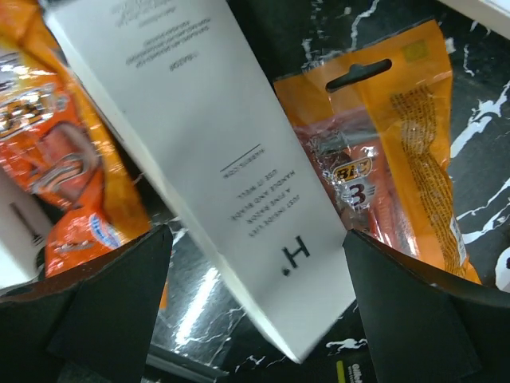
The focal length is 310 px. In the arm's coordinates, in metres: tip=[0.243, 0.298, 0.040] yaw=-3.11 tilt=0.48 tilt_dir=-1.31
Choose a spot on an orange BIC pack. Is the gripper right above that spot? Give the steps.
Orange BIC pack: at (369, 113)
Spot straight below the gripper: (254, 235)
Offset right in the image: about 0.049 m
Offset up in the image: about 0.055 m
Image right, in the arm's axes = (cos(yaw), sin(yaw)) = (cos(-3.11), sin(-3.11)) = (-1.000, -0.032)
Image up, in the arm's axes = (-sin(yaw), cos(yaw)) = (0.032, -1.000)
Move = offset right * image right + offset up * image up = 0.049 * (-1.000, -0.032) + 0.055 * (0.032, -1.000) = (-0.047, -0.057) m
New position = tip + move = (0.243, 0.298) + (-0.047, -0.057) = (0.196, 0.241) m
Distance to move = sqrt((-0.047)^2 + (-0.057)^2) = 0.074 m
Lined up (within 0.02 m)? 0.074 >= 0.02, so no
